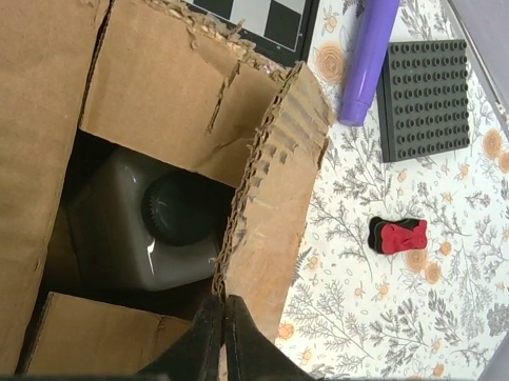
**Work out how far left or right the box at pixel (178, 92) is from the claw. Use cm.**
left by 1.7 centimeters

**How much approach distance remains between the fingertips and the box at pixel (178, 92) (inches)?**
2.4 inches

